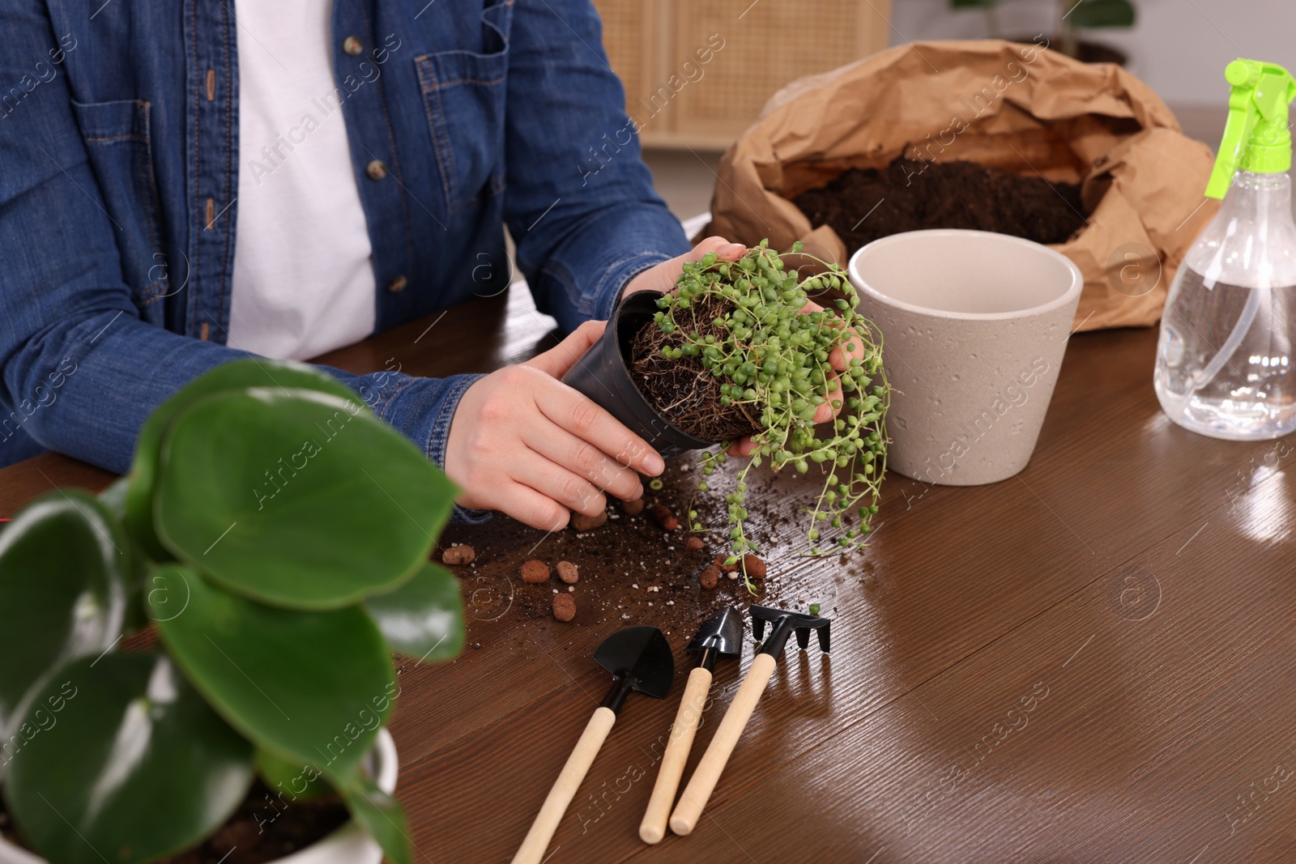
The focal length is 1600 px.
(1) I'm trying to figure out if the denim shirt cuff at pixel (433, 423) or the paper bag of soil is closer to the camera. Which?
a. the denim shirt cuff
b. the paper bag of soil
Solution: a.
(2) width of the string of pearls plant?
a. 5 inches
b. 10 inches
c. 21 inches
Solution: a.
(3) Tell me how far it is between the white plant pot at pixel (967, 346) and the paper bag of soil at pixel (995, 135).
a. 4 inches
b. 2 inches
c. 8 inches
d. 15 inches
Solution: d.
